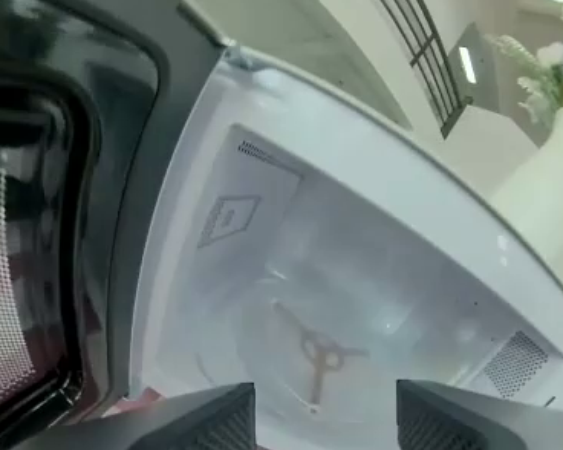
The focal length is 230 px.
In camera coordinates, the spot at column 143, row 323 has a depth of 143 mm.
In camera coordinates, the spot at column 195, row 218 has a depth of 127 mm.
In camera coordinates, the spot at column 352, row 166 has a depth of 102 mm.
